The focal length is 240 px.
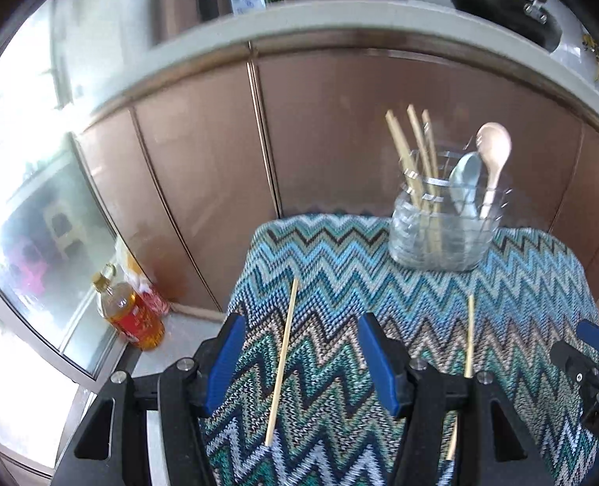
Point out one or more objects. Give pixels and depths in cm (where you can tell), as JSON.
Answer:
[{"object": "zigzag cloth", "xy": [522, 304]}, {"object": "oil bottle", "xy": [129, 315], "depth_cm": 60.9}]

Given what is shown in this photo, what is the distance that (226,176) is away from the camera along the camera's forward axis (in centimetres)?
39.6

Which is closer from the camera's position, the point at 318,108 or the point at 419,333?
the point at 419,333

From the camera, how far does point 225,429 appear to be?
0.17 metres

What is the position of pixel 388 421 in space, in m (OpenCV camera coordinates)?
(0.080, 0.159, 0.161)

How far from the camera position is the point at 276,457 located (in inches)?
5.78

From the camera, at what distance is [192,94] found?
11.83 inches

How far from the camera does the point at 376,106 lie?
0.896 feet

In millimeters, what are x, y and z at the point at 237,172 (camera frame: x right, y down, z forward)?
(-104, -119, 387)

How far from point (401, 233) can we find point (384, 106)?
170 mm

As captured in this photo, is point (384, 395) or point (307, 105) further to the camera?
point (307, 105)

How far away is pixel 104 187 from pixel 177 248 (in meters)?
0.28

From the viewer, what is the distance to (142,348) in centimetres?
70.6

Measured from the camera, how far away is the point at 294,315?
0.863ft

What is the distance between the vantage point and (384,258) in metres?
0.31

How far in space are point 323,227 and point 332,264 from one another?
81 mm

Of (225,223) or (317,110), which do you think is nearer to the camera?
(317,110)

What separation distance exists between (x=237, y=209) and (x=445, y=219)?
349 mm
